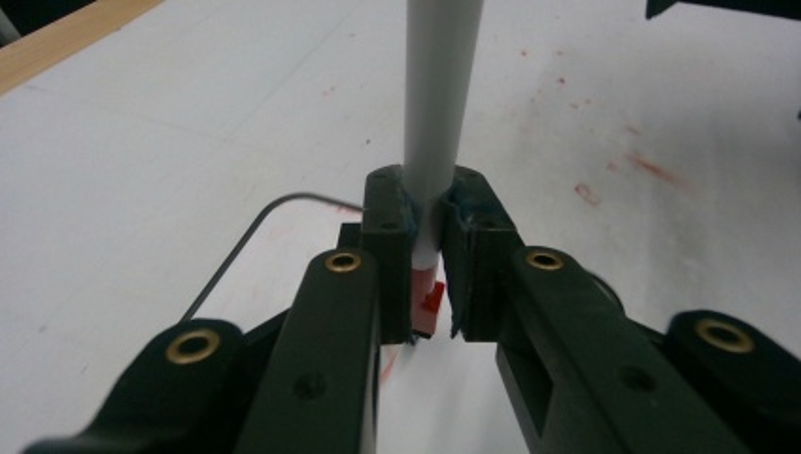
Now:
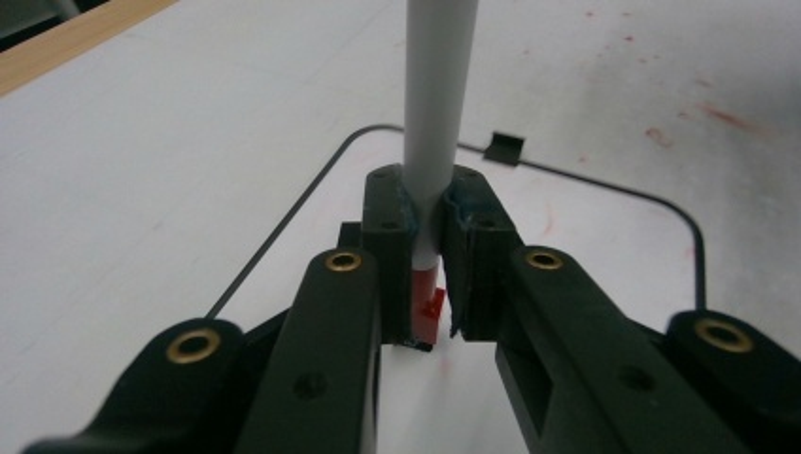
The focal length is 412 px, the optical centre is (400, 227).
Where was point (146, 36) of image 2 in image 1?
[50, 88]
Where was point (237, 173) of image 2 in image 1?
[140, 256]
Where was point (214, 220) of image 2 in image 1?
[109, 317]
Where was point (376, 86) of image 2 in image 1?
[300, 143]
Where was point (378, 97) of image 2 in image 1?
[301, 156]
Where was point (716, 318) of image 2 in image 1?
on the gripper
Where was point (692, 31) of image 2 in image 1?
[622, 71]
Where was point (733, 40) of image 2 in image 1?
[661, 81]
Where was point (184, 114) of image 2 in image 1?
[86, 184]
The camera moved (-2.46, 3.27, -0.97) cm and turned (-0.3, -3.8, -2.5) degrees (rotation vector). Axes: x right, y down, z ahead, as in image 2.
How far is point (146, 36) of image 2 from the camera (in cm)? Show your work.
Same point in image 1: (50, 88)
Lens distortion: small
Without the rotation = (50, 88) rotated by (0.3, 3.8, 2.5) degrees = (100, 79)
Shift in x = 100 - 146 = -46 px
Pixels from centre = 100 - 400 = -300 px
Depth = (focal length × move right - pixels from centre × move ahead) / shift = (412 × (-2.46) - (-300) × (-0.97)) / (-46) = (-1013.52 - 291) / (-46) = -1304.52 / (-46) = 28.4 cm
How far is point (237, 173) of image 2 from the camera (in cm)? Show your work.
Same point in image 1: (140, 256)
Lens distortion: small
Without the rotation = (140, 256) rotated by (0.3, 3.8, 2.5) degrees = (176, 242)
Shift in y = 242 - 173 = 69 px
Pixels from centre = 242 - 227 = 15 px
Depth = (focal length × move down - pixels from centre × move ahead) / shift = (412 × 3.27 - 15 × (-0.97)) / 69 = (1347.24 - (-14.55)) / 69 = 1361.79 / 69 = 19.7 cm
